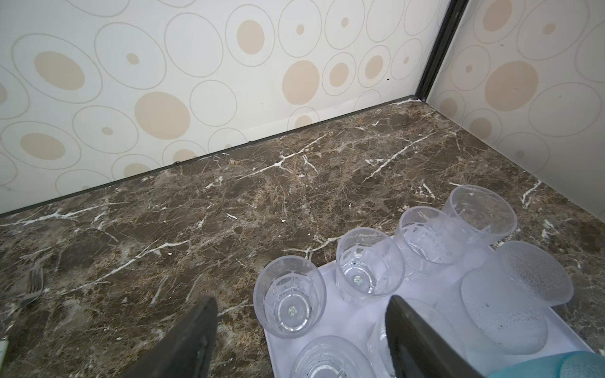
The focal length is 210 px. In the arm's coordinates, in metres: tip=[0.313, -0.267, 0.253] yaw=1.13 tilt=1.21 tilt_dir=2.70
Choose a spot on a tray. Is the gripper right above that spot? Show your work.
Tray: pixel (347, 320)
Going straight down, the gripper lands at: (301, 366)
Gap right in the image ~ 0.067 m
Gap up in the image ~ 0.048 m
Image right, in the arm's axes = (cos(yaw), sin(yaw)) = (cos(1.13), sin(1.13)) = (0.427, 0.904)
Image up, in the arm's axes = (-sin(yaw), cos(yaw)) = (-0.904, 0.427)
Move = gap right * image right + gap up * image up = 0.067 * (0.427, 0.904) + 0.048 * (-0.904, 0.427) = (-0.015, 0.081) m
Target = tip + move = (0.313, -0.267) + (-0.015, 0.081) = (0.298, -0.186) m
Distance to move = sqrt((-0.015)**2 + 0.081**2) = 0.082 m
Lined up (within 0.02 m)? 0.082 >= 0.02, so no
